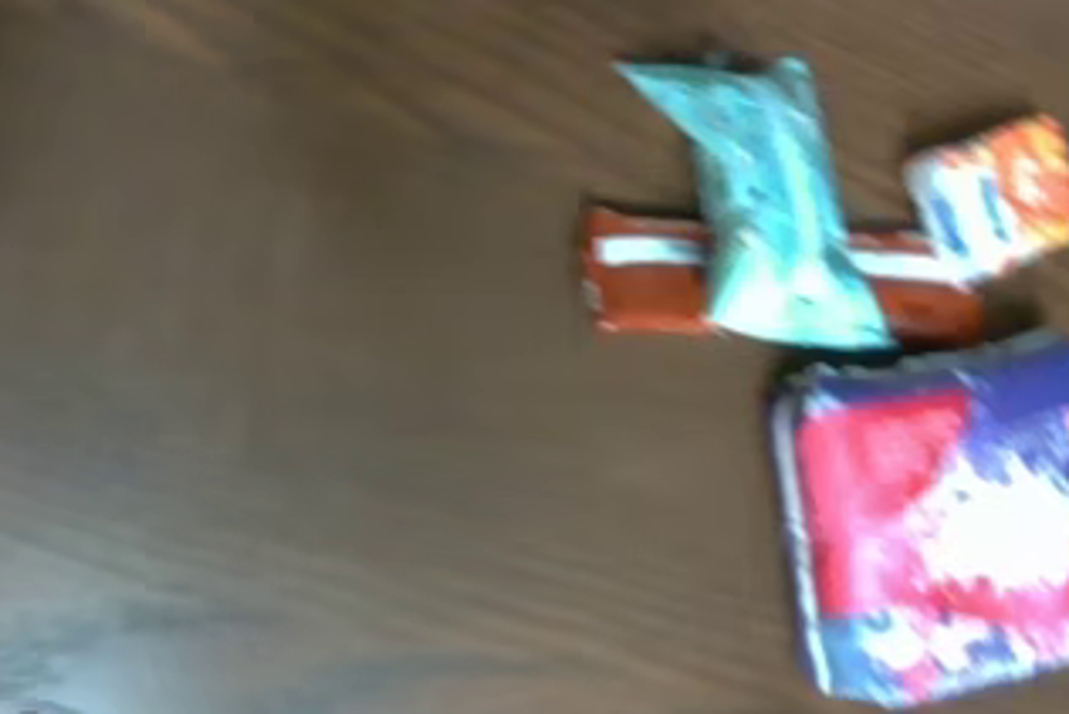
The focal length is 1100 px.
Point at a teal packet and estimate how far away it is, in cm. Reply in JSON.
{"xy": [793, 299], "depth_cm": 38.6}
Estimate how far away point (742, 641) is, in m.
0.445
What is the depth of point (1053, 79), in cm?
49.5
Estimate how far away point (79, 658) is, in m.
0.369
